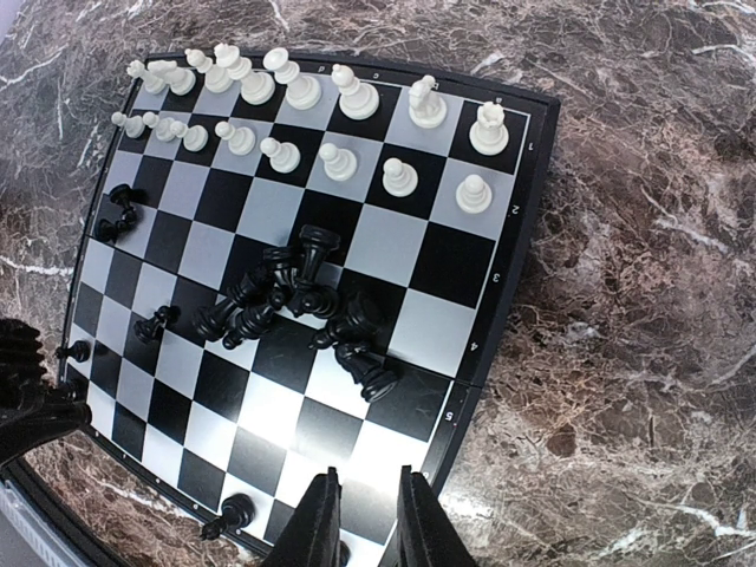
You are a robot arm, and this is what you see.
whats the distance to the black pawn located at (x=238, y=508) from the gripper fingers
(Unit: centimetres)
Around 14.0 centimeters, I'd say.

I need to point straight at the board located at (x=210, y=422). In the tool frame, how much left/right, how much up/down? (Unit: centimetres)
The gripper should go 8.7 centimeters left and 6.9 centimeters down.

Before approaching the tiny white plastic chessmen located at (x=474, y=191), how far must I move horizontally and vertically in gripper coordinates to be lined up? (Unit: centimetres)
It's 4.3 centimeters right and 5.2 centimeters up.

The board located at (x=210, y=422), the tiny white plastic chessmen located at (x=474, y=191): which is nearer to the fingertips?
Should be the tiny white plastic chessmen.

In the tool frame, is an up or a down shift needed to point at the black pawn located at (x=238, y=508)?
The gripper should go down.

